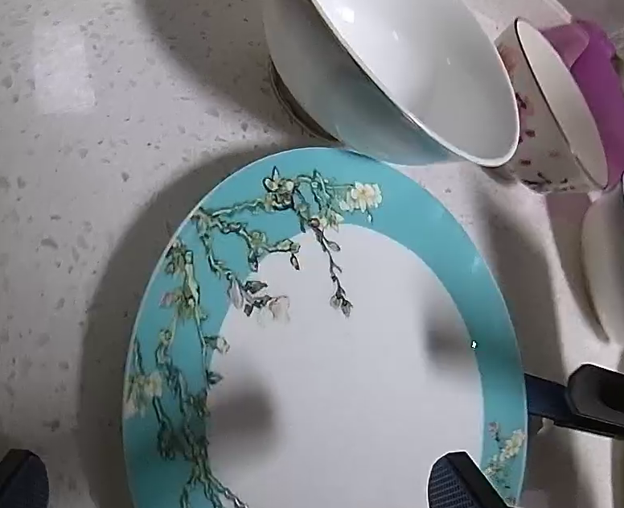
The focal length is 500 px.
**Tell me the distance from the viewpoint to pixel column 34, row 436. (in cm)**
9.2 cm

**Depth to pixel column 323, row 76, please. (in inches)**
5.7 in

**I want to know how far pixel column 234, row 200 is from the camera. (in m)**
0.138 m

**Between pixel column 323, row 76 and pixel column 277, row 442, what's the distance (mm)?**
109 mm

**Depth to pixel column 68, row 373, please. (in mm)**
102 mm

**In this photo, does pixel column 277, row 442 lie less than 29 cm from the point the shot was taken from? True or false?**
true

